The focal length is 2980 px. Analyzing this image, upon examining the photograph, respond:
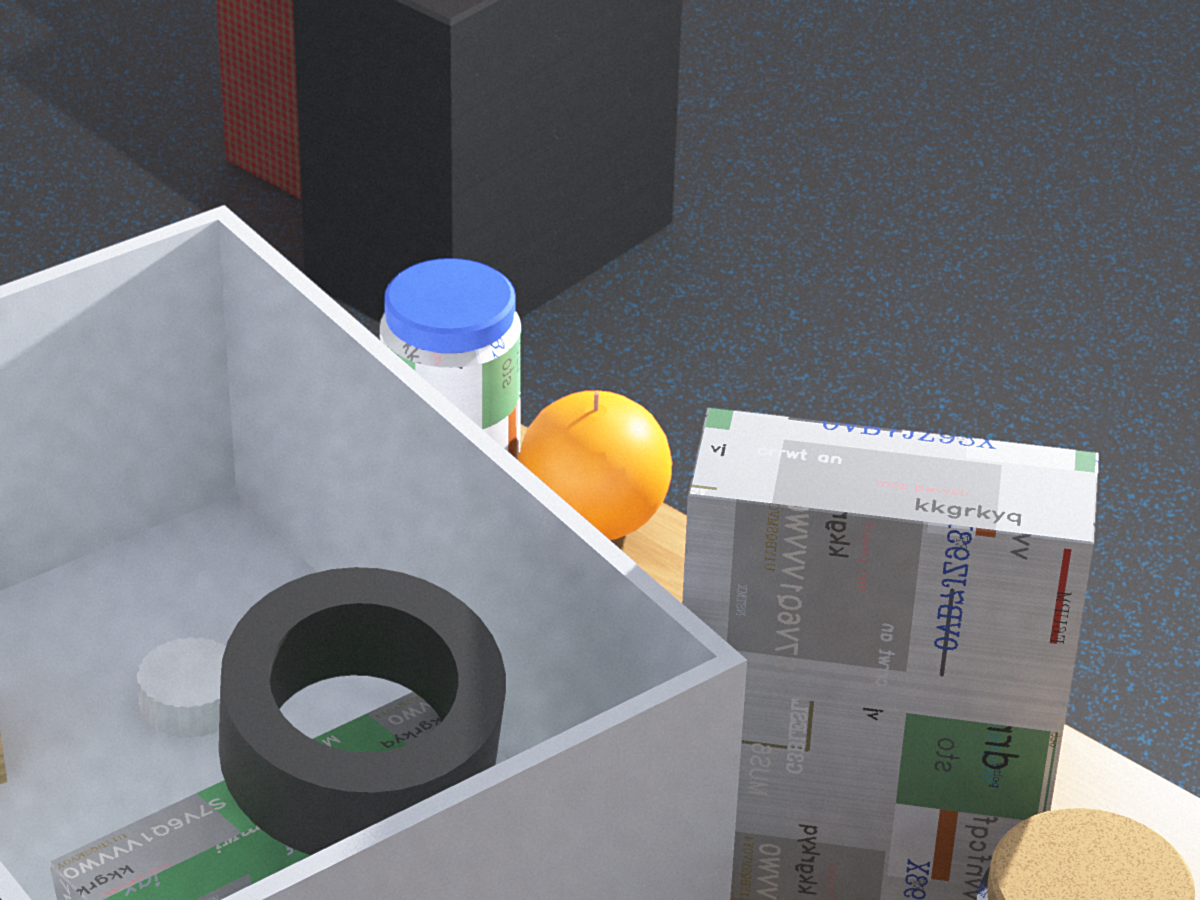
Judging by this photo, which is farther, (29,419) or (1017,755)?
(29,419)

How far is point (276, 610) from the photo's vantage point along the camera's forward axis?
121.4 cm

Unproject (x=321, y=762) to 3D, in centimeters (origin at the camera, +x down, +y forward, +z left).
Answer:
(12.2, 116.5, 10.9)

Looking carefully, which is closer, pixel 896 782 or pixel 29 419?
pixel 896 782

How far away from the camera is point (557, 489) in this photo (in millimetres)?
1465

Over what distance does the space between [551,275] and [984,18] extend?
29.44 inches

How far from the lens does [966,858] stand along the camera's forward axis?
127.3 cm

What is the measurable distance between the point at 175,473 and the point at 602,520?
0.216m

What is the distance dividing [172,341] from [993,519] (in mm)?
461

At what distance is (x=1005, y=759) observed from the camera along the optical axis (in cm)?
123.5

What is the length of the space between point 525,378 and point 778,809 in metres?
1.537

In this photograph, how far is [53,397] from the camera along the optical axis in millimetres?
1416

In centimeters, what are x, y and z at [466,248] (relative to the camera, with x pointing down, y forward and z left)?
(-18.5, 274.0, 12.3)

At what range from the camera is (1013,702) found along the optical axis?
3.988 ft

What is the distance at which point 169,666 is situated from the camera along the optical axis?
4.559ft

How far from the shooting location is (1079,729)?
2424mm

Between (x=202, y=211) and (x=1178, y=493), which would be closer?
(x=1178, y=493)
